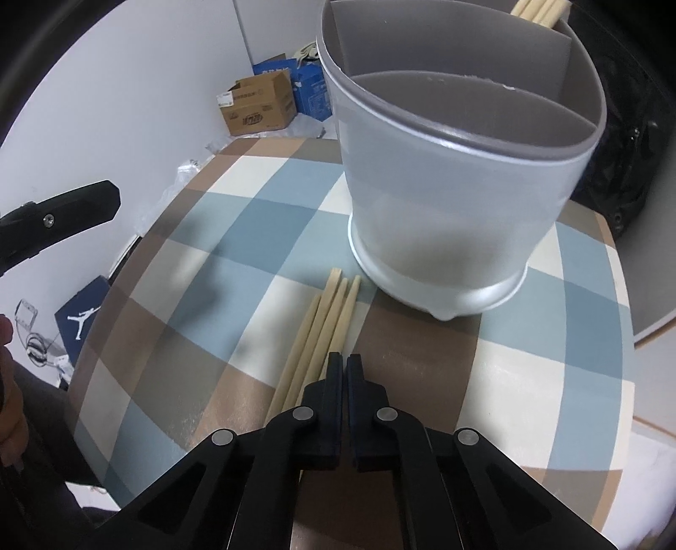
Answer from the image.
[request] Estimate depth: the grey divided utensil holder at pixel (456, 178). (Unit: millimetres) Roughly is fine. Leave out the unit.
[reply] 58
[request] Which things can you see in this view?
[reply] I can see chopsticks, a grey divided holder, a checked table covering, a cardboard box, blue boxes, pale walls and black gripper jaws.
[request] I'd like the distance from the camera to the checked tablecloth at pixel (262, 220). (Unit: millimetres) Roughly is fine. Leave out the unit.
[reply] 188
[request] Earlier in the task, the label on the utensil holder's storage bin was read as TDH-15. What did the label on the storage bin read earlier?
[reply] The storage bin's label read TDH-15.
[request] How far away does the point at (141, 186) sit from the point where this was shot? (Unit: millimetres) Roughly is fine. Leave out the unit.
[reply] 664
[request] How far from the checked tablecloth at pixel (262, 220) is the grey divided utensil holder at pixel (456, 178)? (Unit: millimetres) Roughly is fine. Leave out the unit.
[reply] 161
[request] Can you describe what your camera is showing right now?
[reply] My black gripper is over a checked table surface, pointing at some light wooden chopsticks that lie beside a grey divided holder.
